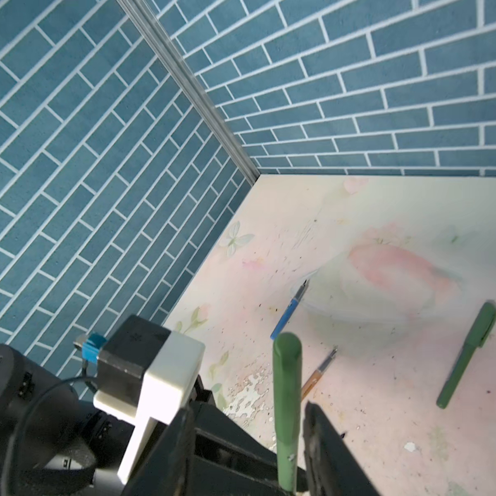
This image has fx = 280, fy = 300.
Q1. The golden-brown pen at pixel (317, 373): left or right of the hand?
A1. right

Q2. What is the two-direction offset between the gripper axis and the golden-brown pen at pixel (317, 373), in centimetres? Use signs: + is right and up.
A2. 11.6, -25.4

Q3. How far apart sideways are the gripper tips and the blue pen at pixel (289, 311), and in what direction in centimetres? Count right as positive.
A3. 9.0

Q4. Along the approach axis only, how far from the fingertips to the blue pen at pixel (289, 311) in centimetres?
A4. 36.5

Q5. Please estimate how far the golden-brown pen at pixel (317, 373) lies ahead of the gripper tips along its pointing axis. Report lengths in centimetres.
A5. 25.0

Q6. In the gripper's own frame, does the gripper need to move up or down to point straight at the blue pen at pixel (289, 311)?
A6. down

